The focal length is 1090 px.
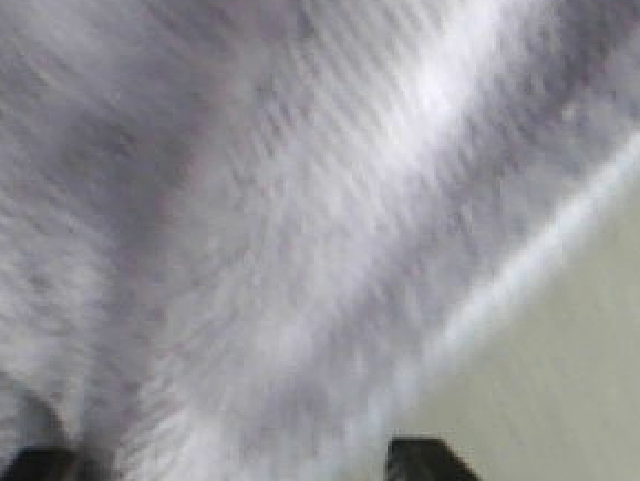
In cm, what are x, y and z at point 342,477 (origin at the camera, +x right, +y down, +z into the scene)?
(0.3, 3.2, 14.7)

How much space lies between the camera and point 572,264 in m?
0.133

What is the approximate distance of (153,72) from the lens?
99mm

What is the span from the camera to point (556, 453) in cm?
15.4

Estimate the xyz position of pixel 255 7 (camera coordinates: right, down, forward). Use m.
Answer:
(-0.006, -0.021, 0.098)

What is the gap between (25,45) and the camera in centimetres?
9.4

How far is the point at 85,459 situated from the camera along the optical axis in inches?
4.96

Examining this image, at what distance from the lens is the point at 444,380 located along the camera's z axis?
0.140 metres

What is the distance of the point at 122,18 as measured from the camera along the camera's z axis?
95 millimetres

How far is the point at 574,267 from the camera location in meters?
0.133

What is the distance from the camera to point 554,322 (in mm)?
138
